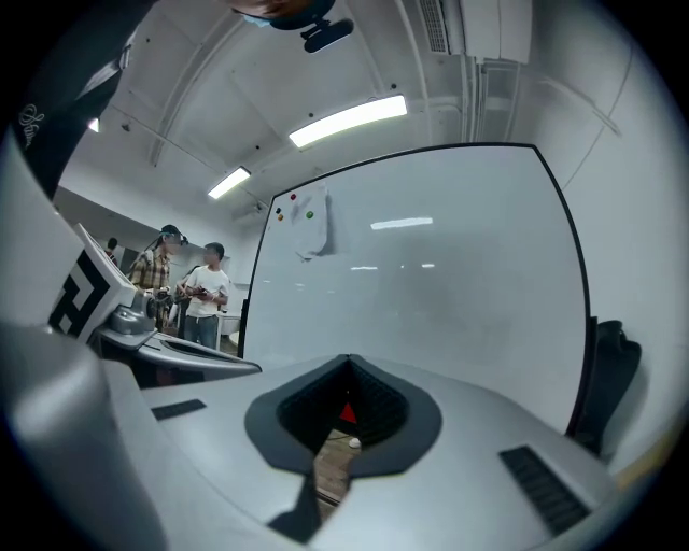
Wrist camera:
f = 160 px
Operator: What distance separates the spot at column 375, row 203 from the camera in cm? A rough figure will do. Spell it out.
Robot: Fifty-one centimetres.
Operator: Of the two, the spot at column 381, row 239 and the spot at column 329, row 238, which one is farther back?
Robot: The spot at column 329, row 238.
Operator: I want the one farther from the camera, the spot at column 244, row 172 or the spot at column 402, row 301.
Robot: The spot at column 244, row 172.
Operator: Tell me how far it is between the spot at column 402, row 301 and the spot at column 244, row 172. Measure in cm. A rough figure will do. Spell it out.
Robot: Two hundred sixty-eight centimetres.
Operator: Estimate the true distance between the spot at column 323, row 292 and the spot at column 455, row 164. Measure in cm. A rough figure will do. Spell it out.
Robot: Sixty centimetres.
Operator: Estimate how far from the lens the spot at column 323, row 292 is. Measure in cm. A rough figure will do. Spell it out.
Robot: Fifty-two centimetres.
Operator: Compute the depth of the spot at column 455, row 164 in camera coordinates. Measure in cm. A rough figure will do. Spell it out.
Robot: Forty-one centimetres.
